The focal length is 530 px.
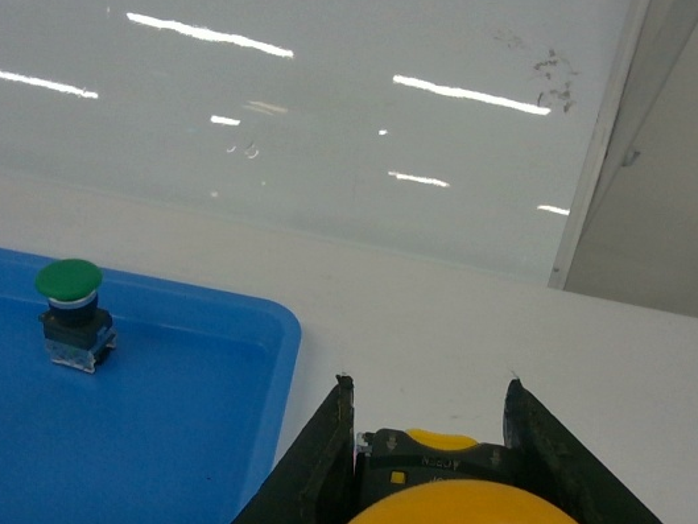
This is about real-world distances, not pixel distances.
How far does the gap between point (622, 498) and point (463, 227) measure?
53.4cm

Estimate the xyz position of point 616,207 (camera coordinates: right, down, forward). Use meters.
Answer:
(0.328, -0.067, 0.630)

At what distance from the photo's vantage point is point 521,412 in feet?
0.275

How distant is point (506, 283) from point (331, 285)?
198 millimetres

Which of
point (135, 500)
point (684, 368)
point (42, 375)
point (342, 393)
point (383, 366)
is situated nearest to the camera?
point (342, 393)

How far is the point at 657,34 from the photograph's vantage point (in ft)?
1.693

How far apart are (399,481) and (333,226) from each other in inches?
20.19

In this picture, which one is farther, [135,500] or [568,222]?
[568,222]

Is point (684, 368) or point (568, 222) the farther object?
point (568, 222)

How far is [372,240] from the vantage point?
0.593 metres

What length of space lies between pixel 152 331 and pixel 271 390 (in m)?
0.122

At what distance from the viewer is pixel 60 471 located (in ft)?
1.054

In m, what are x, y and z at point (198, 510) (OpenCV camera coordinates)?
(-0.089, 0.148, 0.314)

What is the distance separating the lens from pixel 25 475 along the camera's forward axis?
31.7cm

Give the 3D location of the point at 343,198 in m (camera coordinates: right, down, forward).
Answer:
(-0.005, -0.069, 0.581)

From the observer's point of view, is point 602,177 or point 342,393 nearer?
point 342,393

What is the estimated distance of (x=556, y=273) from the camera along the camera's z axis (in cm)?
60.0

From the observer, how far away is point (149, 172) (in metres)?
0.580

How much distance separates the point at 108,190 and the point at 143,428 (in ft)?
1.056

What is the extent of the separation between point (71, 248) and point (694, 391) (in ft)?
1.961

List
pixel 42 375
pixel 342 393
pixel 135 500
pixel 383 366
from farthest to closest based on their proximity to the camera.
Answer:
pixel 383 366 > pixel 42 375 > pixel 135 500 > pixel 342 393

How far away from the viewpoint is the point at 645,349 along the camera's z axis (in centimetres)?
52.1

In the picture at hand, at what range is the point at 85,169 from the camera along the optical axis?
1.908ft
